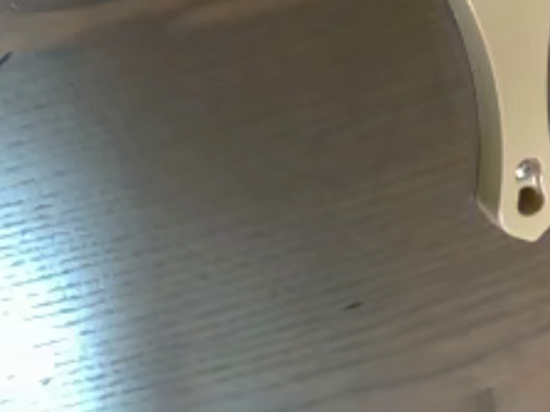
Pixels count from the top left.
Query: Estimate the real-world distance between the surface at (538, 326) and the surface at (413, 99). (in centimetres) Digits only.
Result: 12.1
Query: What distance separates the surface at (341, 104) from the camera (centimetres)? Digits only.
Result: 28.1
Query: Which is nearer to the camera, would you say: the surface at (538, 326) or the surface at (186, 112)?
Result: surface at (186, 112)
